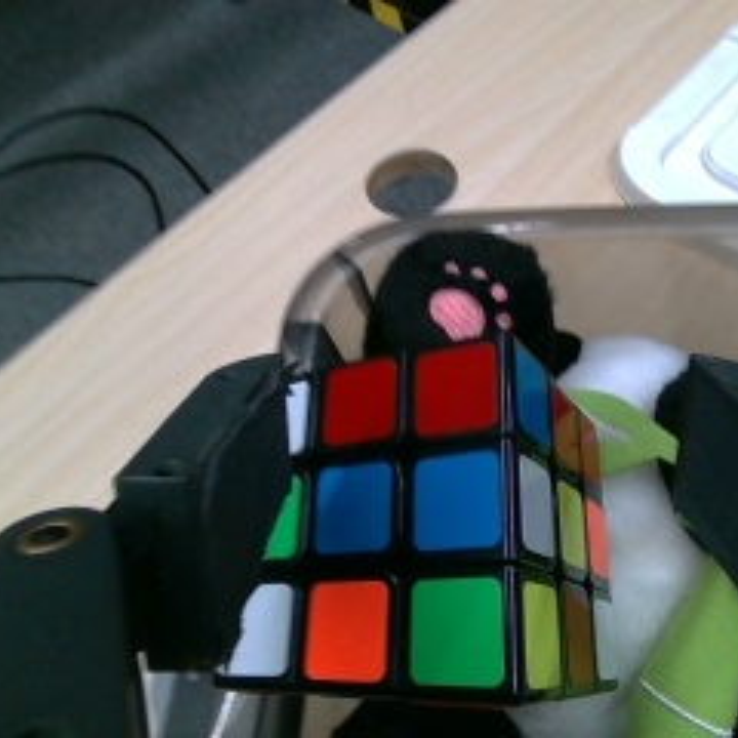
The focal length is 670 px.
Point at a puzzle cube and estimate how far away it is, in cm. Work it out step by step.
Location: (435, 511)
Opposite edges: (416, 355), (416, 696)
Size in pixels = 696 - 355 = 341 px
Physical size ≈ 5.1 cm
Depth = focal length × physical size / size in pixels = 670 × 5.1 / 341 = 10.0 cm
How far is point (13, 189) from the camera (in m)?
1.33
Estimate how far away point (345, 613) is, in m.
0.09
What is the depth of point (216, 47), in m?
1.50
